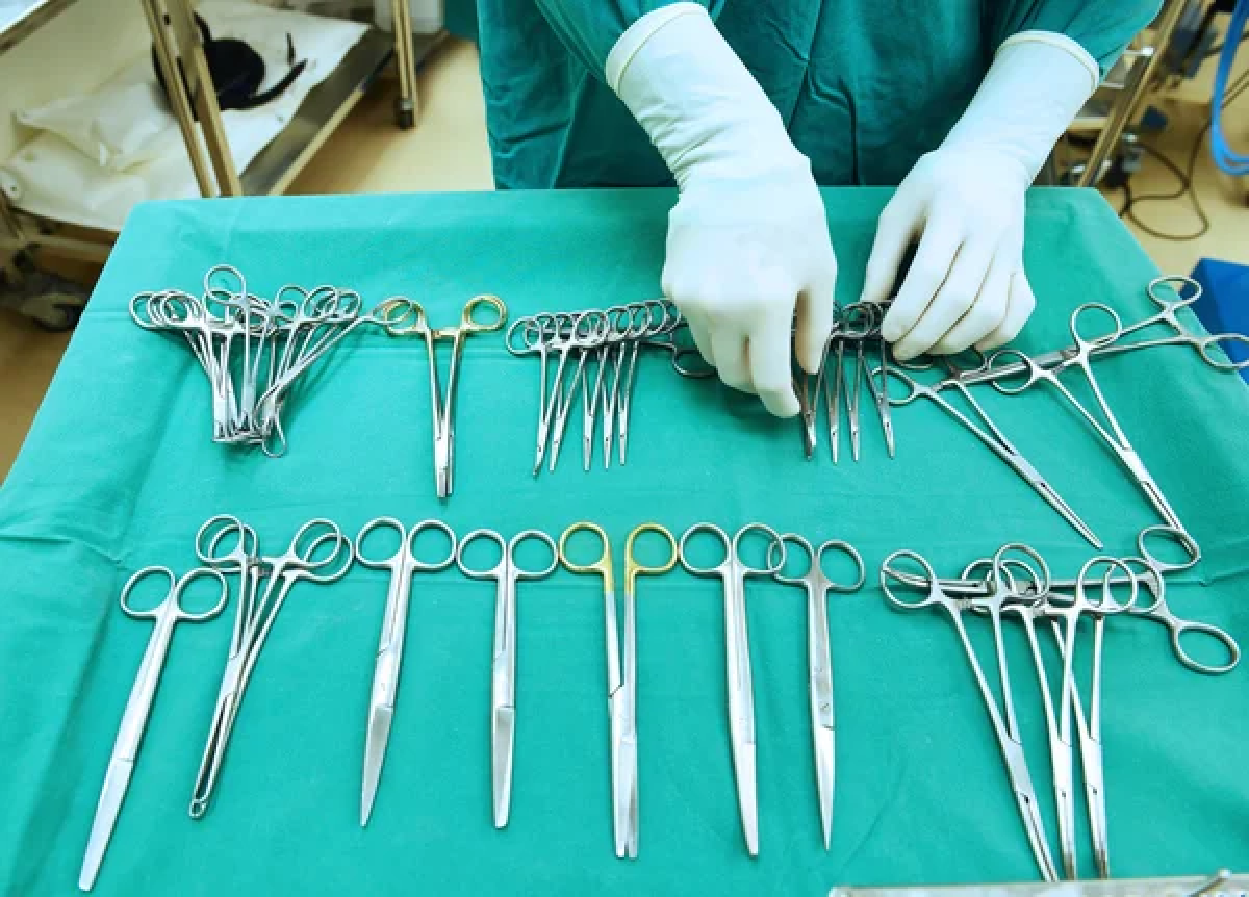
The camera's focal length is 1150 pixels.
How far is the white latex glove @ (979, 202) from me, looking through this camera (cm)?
67.4
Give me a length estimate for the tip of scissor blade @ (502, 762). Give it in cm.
5.5
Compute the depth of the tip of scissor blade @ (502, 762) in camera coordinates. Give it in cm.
52.9
